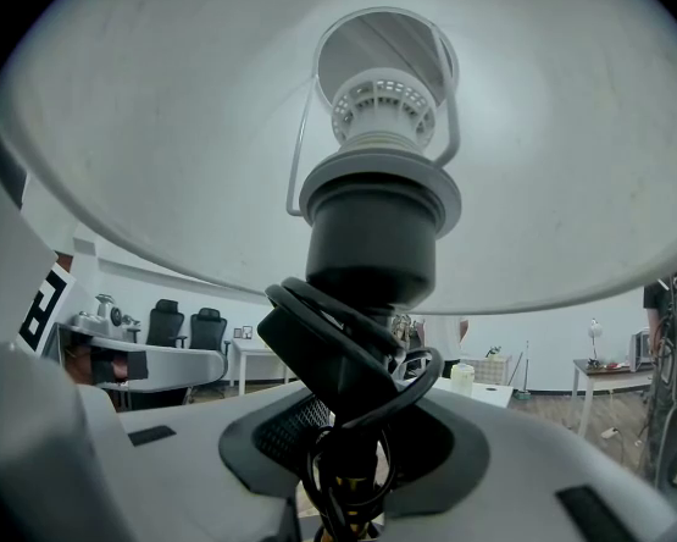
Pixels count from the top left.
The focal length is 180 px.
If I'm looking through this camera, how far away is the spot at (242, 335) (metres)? Approximately 2.460 metres.
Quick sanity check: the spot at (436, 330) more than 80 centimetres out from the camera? yes
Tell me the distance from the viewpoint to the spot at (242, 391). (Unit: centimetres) Roughly 157.3 centimetres from the viewpoint.
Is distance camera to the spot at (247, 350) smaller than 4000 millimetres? yes
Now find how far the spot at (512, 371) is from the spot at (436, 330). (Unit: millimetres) About 2124 millimetres.
